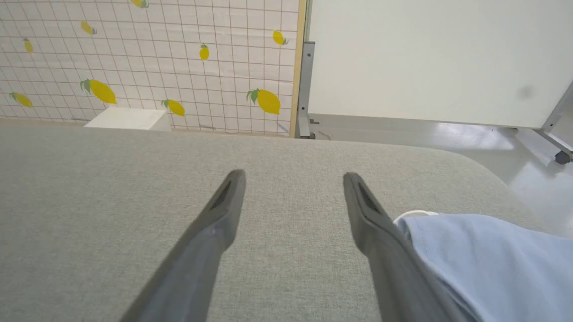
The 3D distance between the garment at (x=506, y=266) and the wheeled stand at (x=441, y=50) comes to 98 centimeters.
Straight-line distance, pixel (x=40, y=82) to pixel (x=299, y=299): 118 centimeters.
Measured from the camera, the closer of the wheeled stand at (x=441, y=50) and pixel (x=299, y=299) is pixel (x=299, y=299).
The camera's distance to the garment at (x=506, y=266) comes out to 19 centimeters.
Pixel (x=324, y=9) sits 84 centimeters from the camera.
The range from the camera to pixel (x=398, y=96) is 104 centimeters.
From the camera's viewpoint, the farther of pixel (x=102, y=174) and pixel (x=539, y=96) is pixel (x=539, y=96).
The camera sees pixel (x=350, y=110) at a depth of 108 centimeters.
